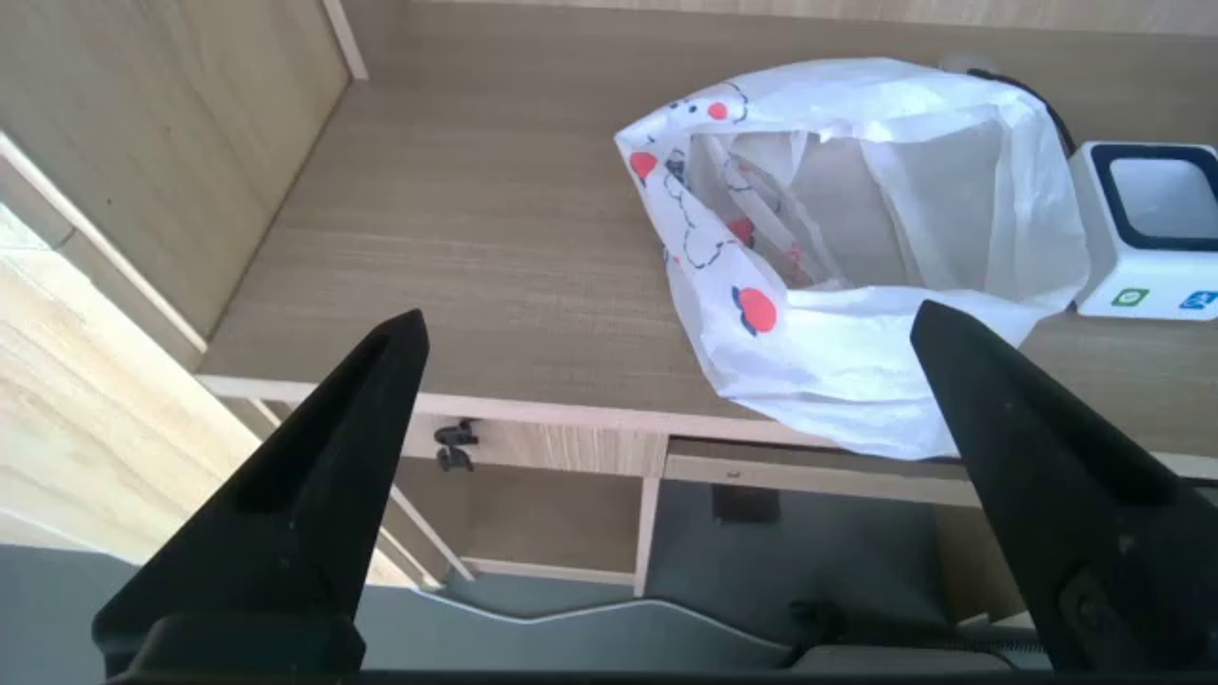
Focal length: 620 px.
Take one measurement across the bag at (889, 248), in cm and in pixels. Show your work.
True size ≈ 28.3 cm
Endpoints: (684, 323), (1070, 183)
Size in the image = √((1070 − 684)² + (323 − 183)²) = 411 px
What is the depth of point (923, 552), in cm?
101.0
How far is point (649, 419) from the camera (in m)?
0.388
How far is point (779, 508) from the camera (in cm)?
105.2
